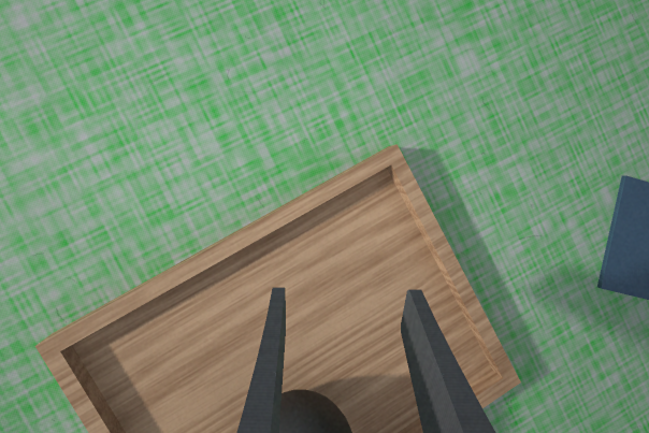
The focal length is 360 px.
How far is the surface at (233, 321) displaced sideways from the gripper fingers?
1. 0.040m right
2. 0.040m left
2
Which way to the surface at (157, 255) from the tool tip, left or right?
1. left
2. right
1
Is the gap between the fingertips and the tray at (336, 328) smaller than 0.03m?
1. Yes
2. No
2
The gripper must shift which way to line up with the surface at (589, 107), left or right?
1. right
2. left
1
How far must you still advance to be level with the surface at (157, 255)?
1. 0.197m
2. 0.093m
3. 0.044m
3
